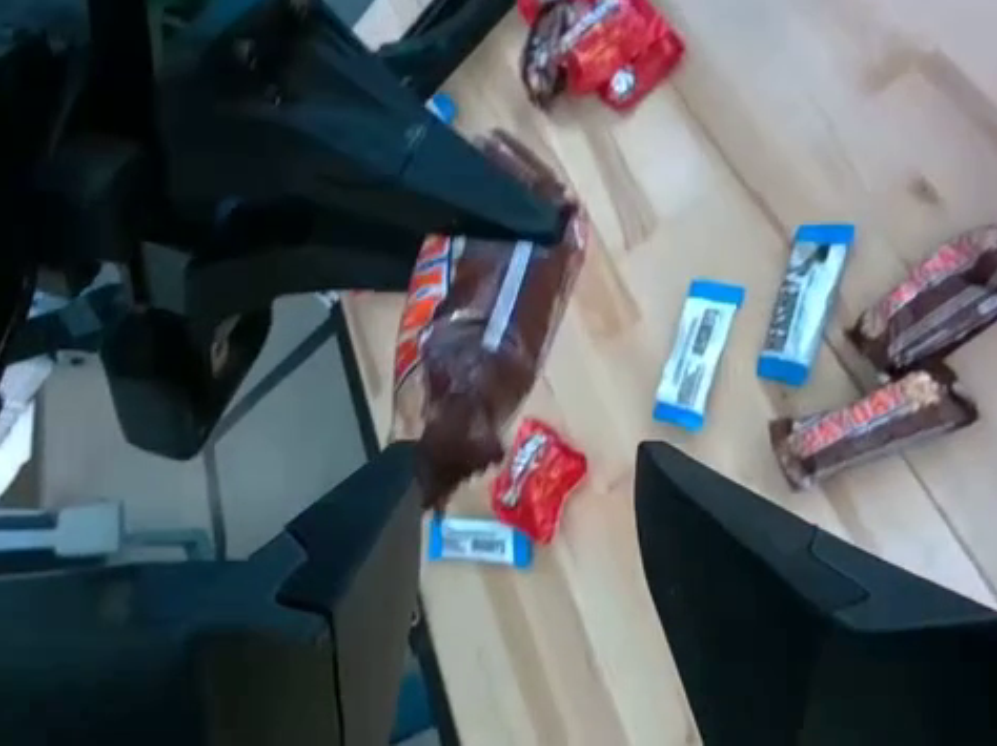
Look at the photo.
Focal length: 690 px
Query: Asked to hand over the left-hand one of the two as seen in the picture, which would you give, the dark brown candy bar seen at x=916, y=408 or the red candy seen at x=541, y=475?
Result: the red candy
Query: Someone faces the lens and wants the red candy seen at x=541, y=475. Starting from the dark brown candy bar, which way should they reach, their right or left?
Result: right
